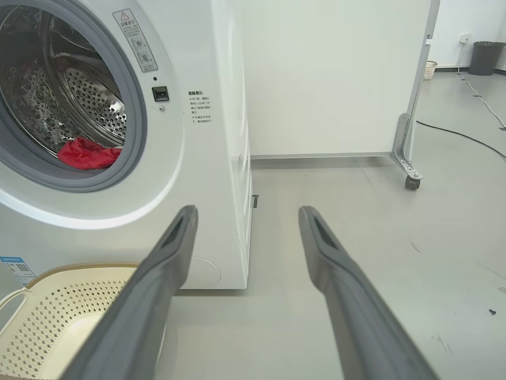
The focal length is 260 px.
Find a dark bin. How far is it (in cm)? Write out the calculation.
Pixel: (487, 50)
Edge pixels: (472, 55), (498, 60)
Size in the image = sqrt((498 - 472)^2 + (60 - 55)^2) = 26 px
True size ≈ 23.3 cm
Depth = focal length * true size / size in the image = 260 * 23.3 / 26 = 233.0 cm
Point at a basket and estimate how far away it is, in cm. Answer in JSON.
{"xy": [70, 294], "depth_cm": 55.2}
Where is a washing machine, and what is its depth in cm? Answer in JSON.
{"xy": [32, 74], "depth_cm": 62.6}
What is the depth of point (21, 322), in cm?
46.8
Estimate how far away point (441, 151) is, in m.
1.13
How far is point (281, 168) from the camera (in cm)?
110.4
